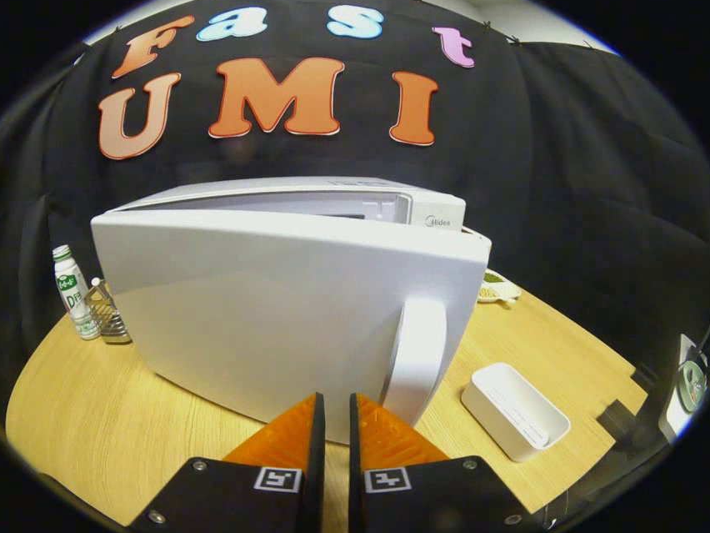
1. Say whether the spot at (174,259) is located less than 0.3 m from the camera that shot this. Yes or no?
Yes.
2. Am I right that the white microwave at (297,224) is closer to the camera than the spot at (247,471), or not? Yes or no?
No.
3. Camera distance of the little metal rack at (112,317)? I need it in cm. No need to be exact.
Approximately 34 cm.
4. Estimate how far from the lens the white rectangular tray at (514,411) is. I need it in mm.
Approximately 230 mm.
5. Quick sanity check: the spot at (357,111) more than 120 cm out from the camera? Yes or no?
No.
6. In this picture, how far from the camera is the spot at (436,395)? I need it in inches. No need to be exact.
Approximately 12 in.
